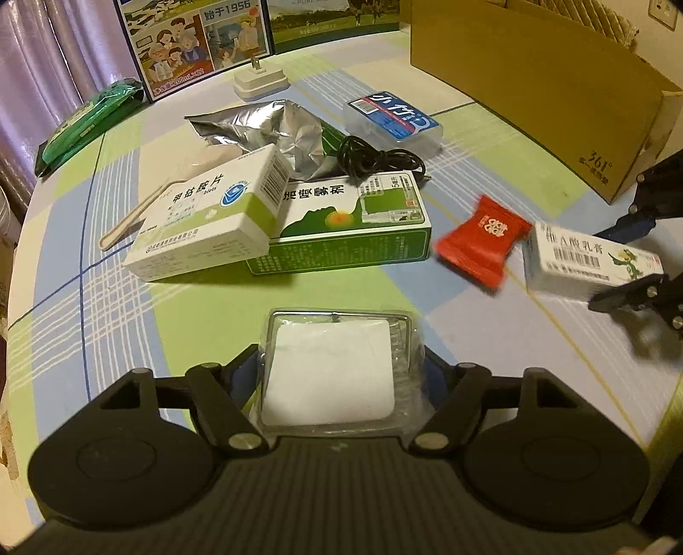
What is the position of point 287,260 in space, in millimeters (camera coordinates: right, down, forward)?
(-32, -8, 192)

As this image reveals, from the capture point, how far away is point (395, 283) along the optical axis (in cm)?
19.4

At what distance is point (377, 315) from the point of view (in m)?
0.146

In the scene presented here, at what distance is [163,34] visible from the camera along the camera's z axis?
0.320 metres

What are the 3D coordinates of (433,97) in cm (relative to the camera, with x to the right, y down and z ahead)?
(11.3, -21.1, 32.8)

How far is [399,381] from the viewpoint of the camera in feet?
0.414

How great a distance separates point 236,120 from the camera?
9.58 inches

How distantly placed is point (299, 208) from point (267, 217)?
1.23 inches

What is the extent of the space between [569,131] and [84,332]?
0.459 metres

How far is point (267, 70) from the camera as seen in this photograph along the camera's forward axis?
34.0 cm

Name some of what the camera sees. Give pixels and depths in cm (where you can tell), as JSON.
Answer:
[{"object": "green packet", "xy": [85, 124], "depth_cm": 33.0}, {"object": "brown cardboard box", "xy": [546, 97], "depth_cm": 23.0}, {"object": "white plug adapter", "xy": [261, 81], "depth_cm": 33.4}, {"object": "checked tablecloth", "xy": [106, 299], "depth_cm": 20.1}, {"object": "clear blue-labelled tissue pack", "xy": [395, 119]}, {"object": "clear plastic case", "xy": [333, 366]}]

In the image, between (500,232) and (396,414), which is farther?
(500,232)

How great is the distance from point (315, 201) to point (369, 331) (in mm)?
93

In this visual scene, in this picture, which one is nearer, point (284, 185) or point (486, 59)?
point (284, 185)

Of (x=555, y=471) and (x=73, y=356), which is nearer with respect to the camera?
(x=555, y=471)

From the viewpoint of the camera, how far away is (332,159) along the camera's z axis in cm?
20.0

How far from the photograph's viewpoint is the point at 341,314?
14.7 cm

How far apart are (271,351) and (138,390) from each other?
68 mm
